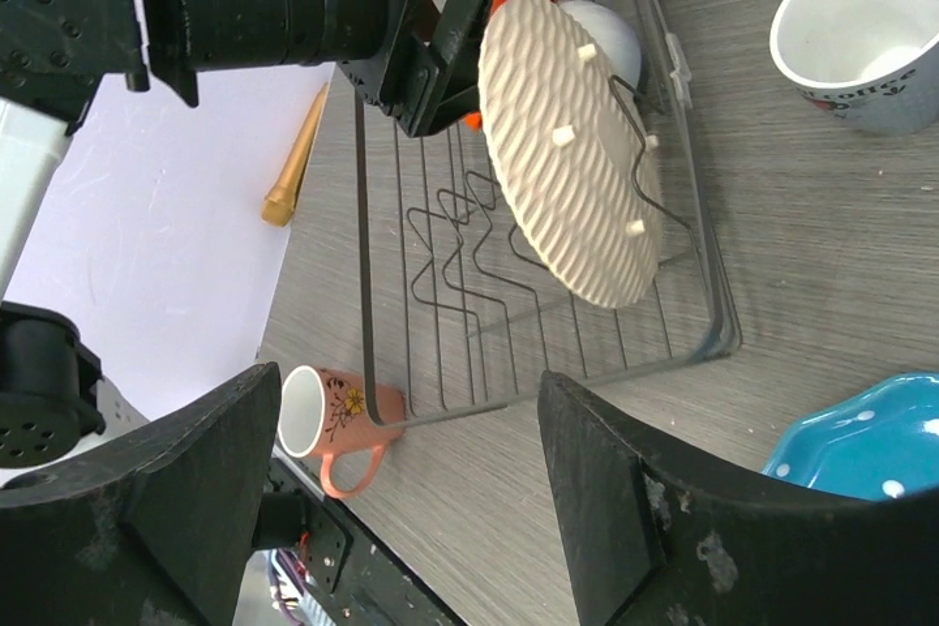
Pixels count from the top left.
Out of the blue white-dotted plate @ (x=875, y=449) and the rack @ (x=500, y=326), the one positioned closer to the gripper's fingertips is the blue white-dotted plate.
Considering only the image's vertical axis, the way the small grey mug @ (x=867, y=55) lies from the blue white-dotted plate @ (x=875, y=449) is up.
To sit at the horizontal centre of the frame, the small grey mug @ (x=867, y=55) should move left.
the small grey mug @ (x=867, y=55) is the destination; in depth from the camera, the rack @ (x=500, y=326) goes closer
